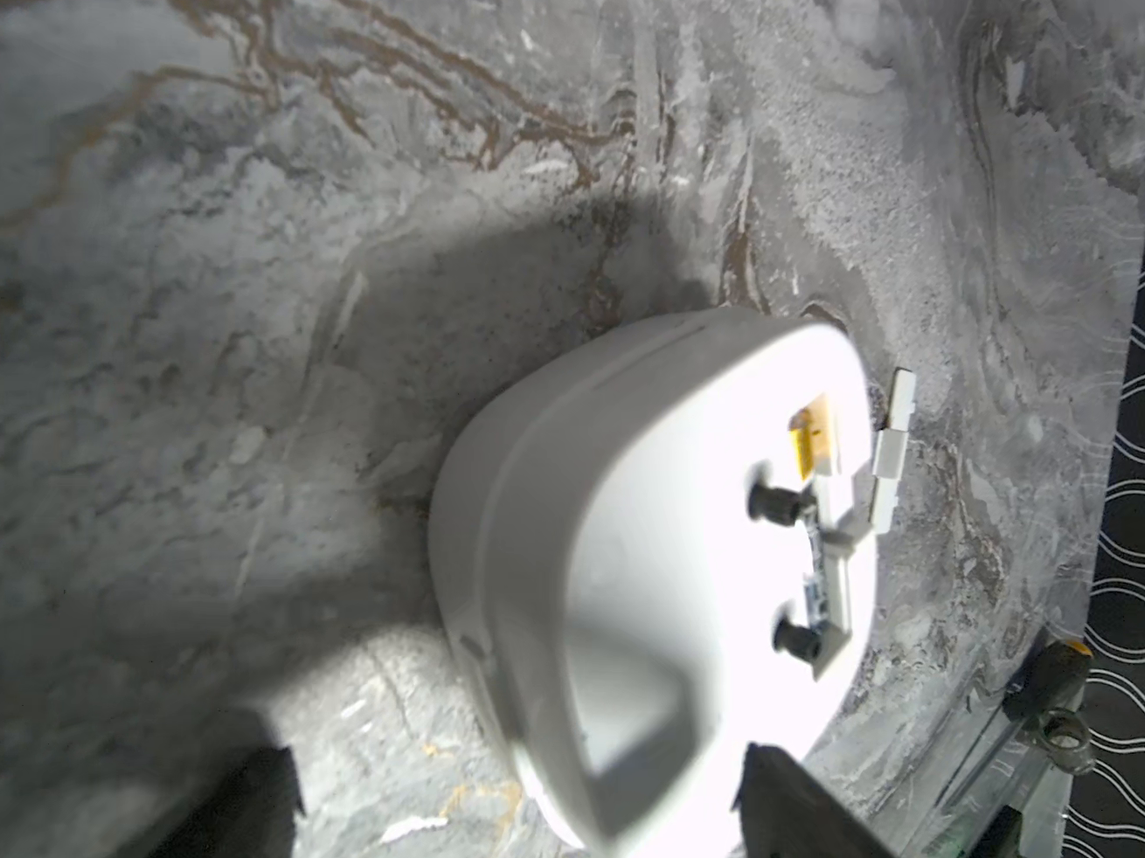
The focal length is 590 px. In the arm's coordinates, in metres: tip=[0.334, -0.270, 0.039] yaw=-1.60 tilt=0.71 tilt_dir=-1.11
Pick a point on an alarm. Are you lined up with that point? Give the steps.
Alarm: pixel (623, 593)
Going straight down, the gripper lands at: (523, 785)
Error right in the image ~ 0.006 m
Error up in the image ~ 0.033 m
Image right, in the arm's axes = (cos(yaw), sin(yaw)) = (cos(-1.60), sin(-1.60)) = (-0.029, -1.000)
Image up, in the arm's axes = (-sin(yaw), cos(yaw)) = (1.000, -0.029)
Move = error right * image right + error up * image up = 0.006 * (-0.029, -1.000) + 0.033 * (1.000, -0.029) = (0.033, -0.007) m
Goal = tip + move = (0.334, -0.270) + (0.033, -0.007) = (0.367, -0.277) m
Distance to move = sqrt(0.033**2 + (-0.007)**2) = 0.034 m
Lined up (within 0.02 m)? 0.034 >= 0.02, so no
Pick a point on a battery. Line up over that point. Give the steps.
Battery: pixel (812, 439)
Going straight down, the gripper lands at: (523, 785)
Error right in the image ~ 0.055 m
Error up in the image ~ 0.051 m
Image right, in the arm's axes = (cos(yaw), sin(yaw)) = (cos(-1.60), sin(-1.60)) = (-0.029, -1.000)
Image up, in the arm's axes = (-sin(yaw), cos(yaw)) = (1.000, -0.029)
Move = error right * image right + error up * image up = 0.055 * (-0.029, -1.000) + 0.051 * (1.000, -0.029) = (0.049, -0.056) m
Goal = tip + move = (0.334, -0.270) + (0.049, -0.056) = (0.383, -0.326) m
Distance to move = sqrt(0.049**2 + (-0.056)**2) = 0.074 m
Lined up to begin with (within 0.02 m)? 0.074 >= 0.02, so no
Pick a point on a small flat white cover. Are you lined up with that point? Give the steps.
Small flat white cover: pixel (892, 439)
Going straight down, the gripper lands at: (523, 785)
Error right in the image ~ 0.182 m
Error up in the image ~ 0.035 m
Image right, in the arm's axes = (cos(yaw), sin(yaw)) = (cos(-1.60), sin(-1.60)) = (-0.029, -1.000)
Image up, in the arm's axes = (-sin(yaw), cos(yaw)) = (1.000, -0.029)
Move = error right * image right + error up * image up = 0.182 * (-0.029, -1.000) + 0.035 * (1.000, -0.029) = (0.030, -0.183) m
Goal = tip + move = (0.334, -0.270) + (0.030, -0.183) = (0.364, -0.453) m
Distance to move = sqrt(0.030**2 + (-0.183)**2) = 0.185 m
Lined up (within 0.02 m)? 0.185 >= 0.02, so no
